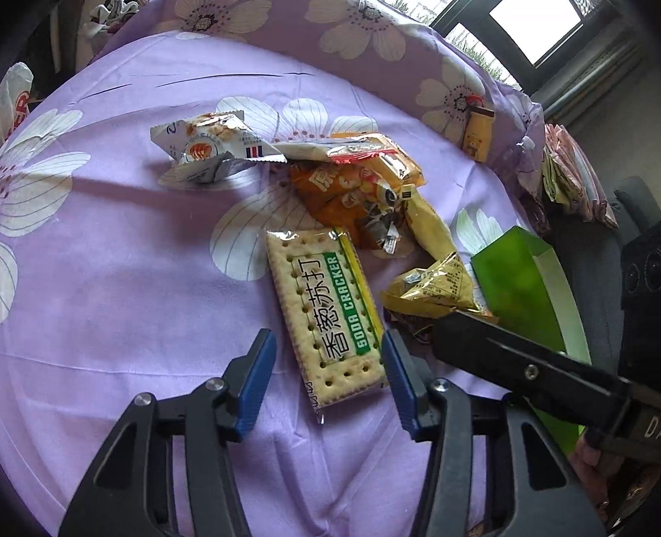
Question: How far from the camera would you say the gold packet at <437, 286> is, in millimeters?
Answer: It's roughly 149 mm from the lens.

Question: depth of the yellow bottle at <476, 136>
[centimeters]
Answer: About 46.8 cm from the camera.

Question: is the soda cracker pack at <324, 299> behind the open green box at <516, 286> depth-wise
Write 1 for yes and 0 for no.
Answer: 0

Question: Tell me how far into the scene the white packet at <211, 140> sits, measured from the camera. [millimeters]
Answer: Depth: 122 mm.

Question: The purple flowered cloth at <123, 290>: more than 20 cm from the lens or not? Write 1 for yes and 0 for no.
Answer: 0

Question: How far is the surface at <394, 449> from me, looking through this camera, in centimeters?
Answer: Depth: 12.2 cm.

